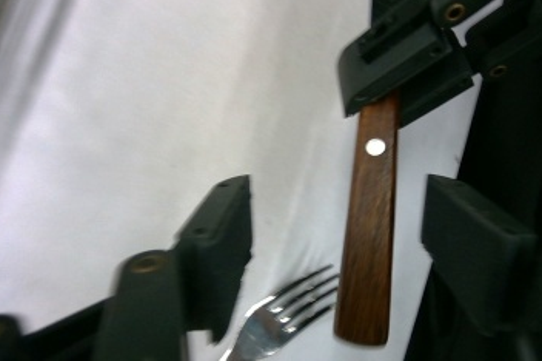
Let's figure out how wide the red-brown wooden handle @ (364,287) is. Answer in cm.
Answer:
1.4 centimeters or so.
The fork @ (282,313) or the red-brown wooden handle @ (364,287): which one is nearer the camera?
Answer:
the red-brown wooden handle
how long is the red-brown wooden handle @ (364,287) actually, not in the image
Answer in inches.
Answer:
It comes to about 3.0 inches.
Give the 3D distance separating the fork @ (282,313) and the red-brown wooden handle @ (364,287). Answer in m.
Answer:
I get 0.080 meters.
